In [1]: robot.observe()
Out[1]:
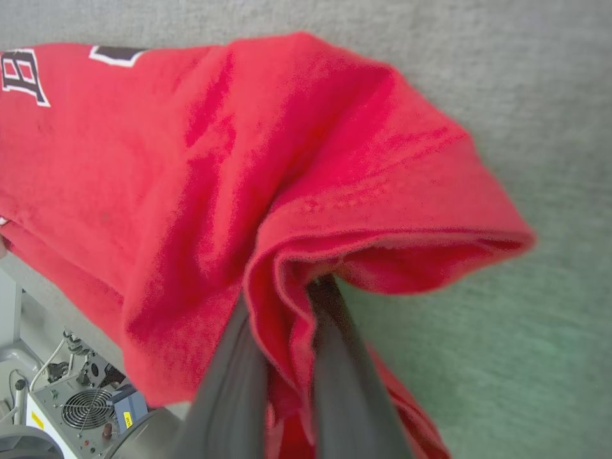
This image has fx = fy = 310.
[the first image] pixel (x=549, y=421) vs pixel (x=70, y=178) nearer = pixel (x=549, y=421)
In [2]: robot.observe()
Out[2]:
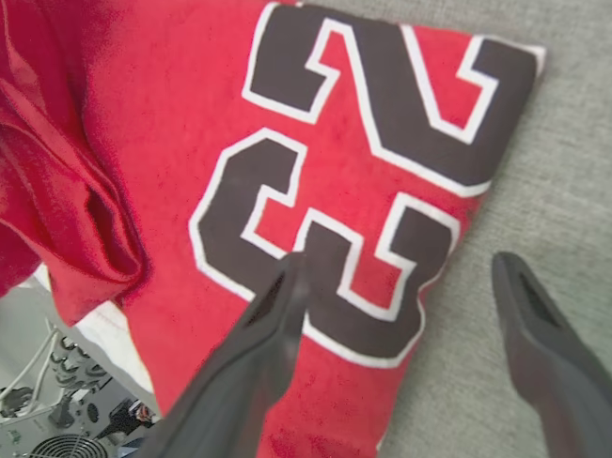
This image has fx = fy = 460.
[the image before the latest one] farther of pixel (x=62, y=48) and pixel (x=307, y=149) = pixel (x=62, y=48)
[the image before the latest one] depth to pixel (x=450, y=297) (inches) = 4
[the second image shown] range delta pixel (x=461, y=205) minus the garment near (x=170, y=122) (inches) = -2
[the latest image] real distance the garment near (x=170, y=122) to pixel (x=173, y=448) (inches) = 4
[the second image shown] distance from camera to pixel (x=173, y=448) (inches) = 3
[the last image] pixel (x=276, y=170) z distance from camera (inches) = 5
